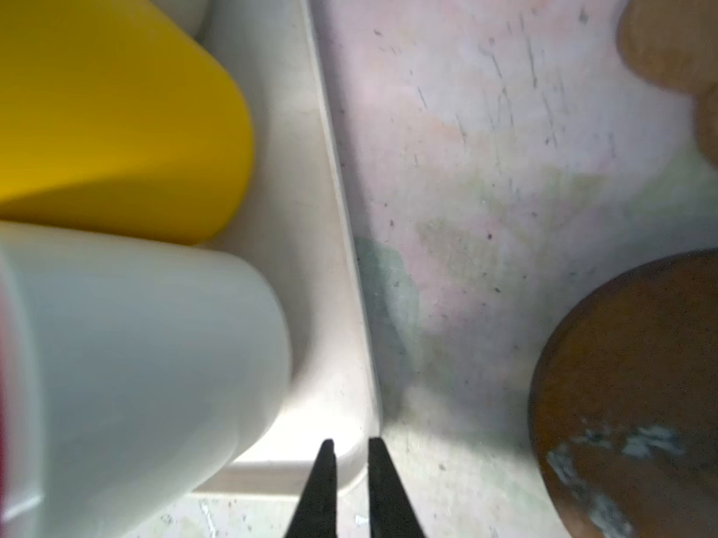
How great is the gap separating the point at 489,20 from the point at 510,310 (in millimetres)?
101

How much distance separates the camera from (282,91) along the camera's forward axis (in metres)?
0.14

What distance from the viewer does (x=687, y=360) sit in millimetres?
93

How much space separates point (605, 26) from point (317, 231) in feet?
0.40

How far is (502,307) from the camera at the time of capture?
117mm

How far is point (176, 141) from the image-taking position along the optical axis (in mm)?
93

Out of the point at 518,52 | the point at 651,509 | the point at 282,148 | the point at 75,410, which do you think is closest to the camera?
the point at 75,410

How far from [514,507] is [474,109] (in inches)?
5.59

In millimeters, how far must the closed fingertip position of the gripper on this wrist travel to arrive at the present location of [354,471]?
45

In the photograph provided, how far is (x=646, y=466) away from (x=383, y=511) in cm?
8.9

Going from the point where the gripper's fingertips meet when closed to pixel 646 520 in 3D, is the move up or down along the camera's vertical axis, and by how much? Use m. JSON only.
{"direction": "down", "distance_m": 0.019}

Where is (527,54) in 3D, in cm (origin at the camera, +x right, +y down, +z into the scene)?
(6.1, -7.2, 11.5)

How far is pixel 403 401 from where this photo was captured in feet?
0.42

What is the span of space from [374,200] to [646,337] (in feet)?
0.33

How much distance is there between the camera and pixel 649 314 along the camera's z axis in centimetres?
9.5

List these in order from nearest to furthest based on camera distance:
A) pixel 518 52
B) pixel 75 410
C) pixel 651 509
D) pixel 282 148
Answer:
pixel 75 410
pixel 651 509
pixel 518 52
pixel 282 148

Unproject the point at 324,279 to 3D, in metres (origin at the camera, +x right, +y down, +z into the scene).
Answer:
(-0.016, 0.005, 0.138)

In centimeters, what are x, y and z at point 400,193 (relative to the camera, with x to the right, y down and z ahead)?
(1.7, -2.9, 12.8)

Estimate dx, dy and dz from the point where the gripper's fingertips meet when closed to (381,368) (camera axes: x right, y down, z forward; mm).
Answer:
(14, -13, 36)

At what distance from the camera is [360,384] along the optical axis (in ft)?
0.43

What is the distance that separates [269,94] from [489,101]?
9.8 centimetres

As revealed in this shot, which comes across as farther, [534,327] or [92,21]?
[534,327]

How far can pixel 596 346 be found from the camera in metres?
0.10

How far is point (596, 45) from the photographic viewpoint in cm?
10.9

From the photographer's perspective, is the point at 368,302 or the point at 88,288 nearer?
the point at 88,288

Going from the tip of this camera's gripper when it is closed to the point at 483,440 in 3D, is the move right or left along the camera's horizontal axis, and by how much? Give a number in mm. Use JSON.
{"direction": "right", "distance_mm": 52}

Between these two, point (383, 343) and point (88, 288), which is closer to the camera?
point (88, 288)
